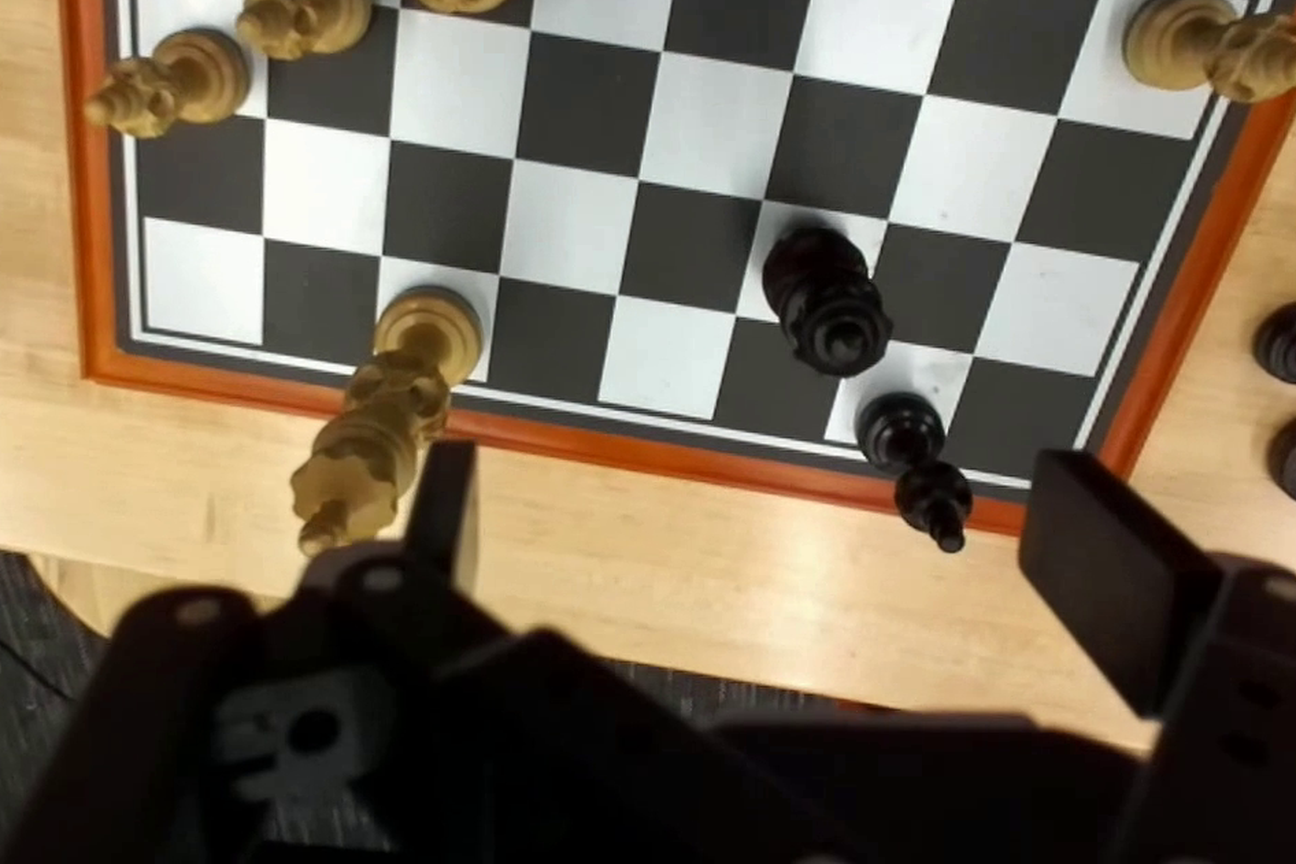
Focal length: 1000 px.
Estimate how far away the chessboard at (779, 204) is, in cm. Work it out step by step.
Real span: about 38.2 cm
Endpoints: (77, 204), (1251, 204)
Apparent span = 1251 - 77 = 1174 px
Distance from the camera = focal length * real span / apparent span = 1000 * 38.2 / 1174 = 32.5 cm
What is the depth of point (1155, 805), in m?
0.07
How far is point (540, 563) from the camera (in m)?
0.41
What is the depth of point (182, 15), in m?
0.31
